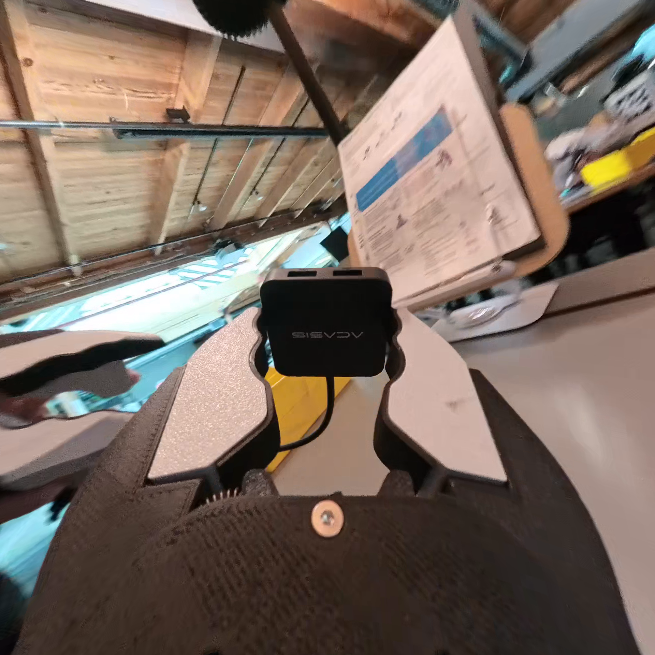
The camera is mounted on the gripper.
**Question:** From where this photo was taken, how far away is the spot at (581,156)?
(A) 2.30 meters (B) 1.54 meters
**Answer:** B

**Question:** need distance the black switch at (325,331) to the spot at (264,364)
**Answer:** 0.04 meters

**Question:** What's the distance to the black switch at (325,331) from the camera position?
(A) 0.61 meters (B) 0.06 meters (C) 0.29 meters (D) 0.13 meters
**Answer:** D

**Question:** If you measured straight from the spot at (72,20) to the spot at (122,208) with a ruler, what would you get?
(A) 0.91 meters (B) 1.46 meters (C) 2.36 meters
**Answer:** C

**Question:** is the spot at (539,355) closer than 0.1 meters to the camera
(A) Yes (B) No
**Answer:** B

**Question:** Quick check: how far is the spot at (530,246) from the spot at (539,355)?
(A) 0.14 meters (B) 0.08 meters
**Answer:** A

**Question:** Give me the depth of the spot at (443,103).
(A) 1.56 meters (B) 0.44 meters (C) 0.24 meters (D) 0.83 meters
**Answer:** B

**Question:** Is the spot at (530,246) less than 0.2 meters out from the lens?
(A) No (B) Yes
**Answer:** A

